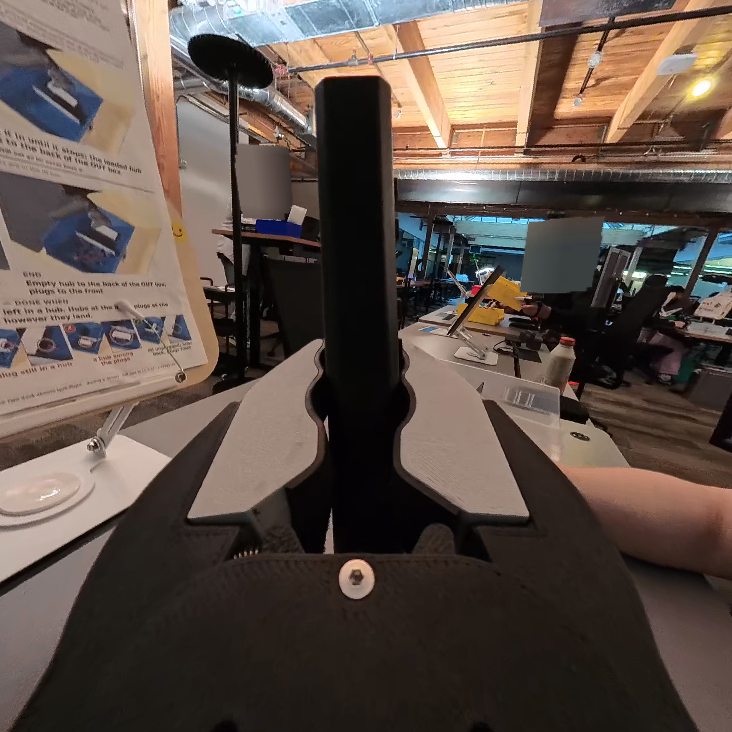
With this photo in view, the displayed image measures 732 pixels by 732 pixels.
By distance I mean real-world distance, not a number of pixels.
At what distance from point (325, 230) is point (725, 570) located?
1.691 feet

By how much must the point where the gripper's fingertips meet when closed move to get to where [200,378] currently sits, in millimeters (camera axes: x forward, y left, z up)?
(234, 203, -24)

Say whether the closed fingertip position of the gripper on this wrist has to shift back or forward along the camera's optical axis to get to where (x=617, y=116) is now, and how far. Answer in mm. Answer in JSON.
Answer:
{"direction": "forward", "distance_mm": 4063}

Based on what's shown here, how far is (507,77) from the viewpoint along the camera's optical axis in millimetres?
3923

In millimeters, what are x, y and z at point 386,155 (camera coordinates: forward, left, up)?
(80, -5, 55)

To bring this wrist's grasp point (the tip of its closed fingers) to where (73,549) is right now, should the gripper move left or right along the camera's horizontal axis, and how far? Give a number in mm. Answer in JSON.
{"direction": "left", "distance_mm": 271}

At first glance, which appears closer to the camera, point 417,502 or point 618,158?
point 417,502

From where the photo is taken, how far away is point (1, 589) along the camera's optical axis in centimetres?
24.7

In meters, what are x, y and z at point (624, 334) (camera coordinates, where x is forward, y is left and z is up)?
(1.927, -1.621, 0.200)

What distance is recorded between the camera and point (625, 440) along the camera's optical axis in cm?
222.4

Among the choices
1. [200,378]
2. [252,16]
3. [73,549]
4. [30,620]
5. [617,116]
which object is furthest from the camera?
[617,116]

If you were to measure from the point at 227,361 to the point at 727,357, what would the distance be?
17.699 feet

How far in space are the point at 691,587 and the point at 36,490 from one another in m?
0.70

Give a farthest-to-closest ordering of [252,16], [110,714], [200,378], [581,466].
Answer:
[252,16], [581,466], [200,378], [110,714]

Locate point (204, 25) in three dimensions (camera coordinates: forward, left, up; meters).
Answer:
(2.467, 1.300, 2.736)

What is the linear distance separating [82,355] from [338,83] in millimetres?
324

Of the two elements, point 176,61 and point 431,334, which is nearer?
point 431,334

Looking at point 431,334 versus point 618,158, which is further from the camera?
point 618,158

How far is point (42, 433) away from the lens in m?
1.57

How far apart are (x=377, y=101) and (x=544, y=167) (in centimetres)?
648.6

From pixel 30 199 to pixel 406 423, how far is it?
0.37m

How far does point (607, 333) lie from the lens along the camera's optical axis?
2.09 m

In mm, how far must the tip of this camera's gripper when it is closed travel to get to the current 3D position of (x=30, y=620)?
331

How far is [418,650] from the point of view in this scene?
4.3 centimetres

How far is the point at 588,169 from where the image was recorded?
472.0cm

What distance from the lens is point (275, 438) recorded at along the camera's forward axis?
0.08 metres

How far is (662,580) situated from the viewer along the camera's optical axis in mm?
328
